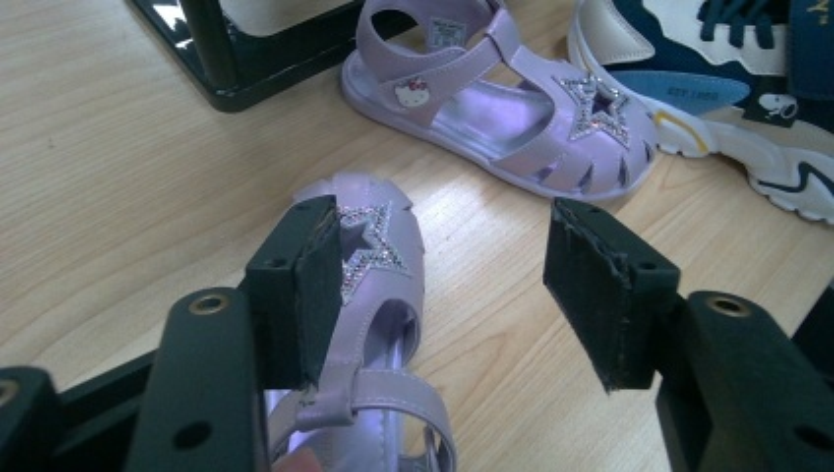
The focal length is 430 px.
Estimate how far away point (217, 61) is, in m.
0.208
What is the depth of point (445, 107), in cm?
23.5
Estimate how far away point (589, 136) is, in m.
0.209
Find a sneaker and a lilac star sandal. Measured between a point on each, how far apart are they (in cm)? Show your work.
Sneaker: at (724, 61), depth: about 22.8 cm
Lilac star sandal: at (557, 132), depth: about 20.7 cm
Gap in the image plane: about 10.7 cm
Depth gap = 22.8 - 20.7 = 2.1 cm
Straight-line distance = sqrt(gap in the image plane^2 + depth gap^2) = sqrt(10.7^2 + 2.1^2) = 10.9 cm
